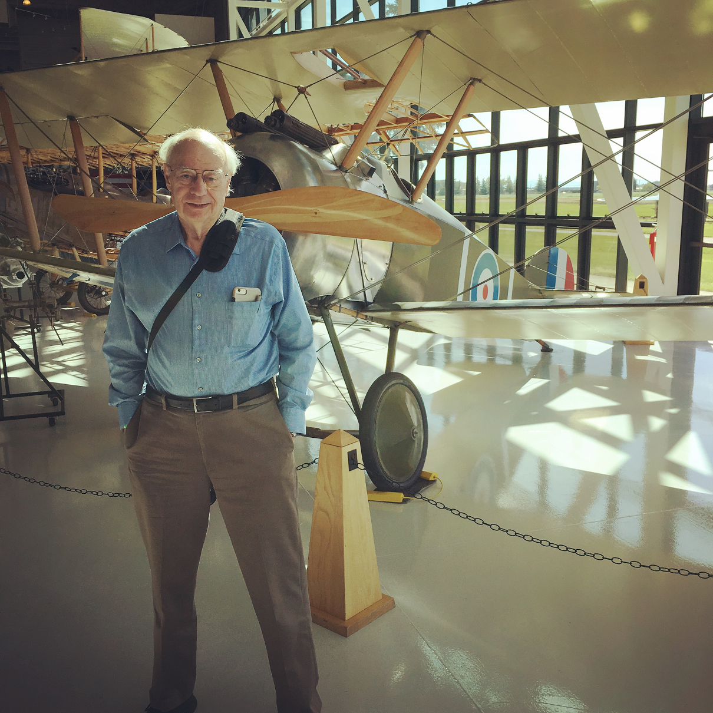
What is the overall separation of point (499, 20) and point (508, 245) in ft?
34.8

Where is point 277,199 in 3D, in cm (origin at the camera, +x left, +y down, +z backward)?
(33, -66, -241)

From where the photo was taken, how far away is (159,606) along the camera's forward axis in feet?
5.52

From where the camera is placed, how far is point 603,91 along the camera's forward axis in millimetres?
4148

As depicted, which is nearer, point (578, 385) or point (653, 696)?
point (653, 696)

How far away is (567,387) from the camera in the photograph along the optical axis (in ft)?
19.8

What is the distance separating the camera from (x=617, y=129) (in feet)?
32.1

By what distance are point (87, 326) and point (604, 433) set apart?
853 cm

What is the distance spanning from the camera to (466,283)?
536 centimetres

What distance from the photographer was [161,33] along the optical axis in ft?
27.3

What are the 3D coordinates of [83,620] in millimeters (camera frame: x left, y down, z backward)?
(1085, 1047, -2270)

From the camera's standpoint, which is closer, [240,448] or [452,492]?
[240,448]

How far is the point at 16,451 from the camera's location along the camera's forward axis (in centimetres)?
421

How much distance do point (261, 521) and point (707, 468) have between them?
11.6 feet

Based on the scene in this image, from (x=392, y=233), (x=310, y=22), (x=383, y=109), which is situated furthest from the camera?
(x=310, y=22)

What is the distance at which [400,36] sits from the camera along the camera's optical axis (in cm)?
349

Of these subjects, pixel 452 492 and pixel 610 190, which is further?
pixel 610 190

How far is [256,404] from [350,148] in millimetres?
2293

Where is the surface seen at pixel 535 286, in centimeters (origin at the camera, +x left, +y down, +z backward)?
(-225, -89, -719)

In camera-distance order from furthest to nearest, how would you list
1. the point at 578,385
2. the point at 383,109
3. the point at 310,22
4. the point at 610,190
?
the point at 310,22 → the point at 610,190 → the point at 578,385 → the point at 383,109

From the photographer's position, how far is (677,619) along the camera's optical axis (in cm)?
229

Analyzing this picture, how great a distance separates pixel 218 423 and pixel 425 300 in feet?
11.4

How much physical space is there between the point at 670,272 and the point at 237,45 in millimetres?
7773
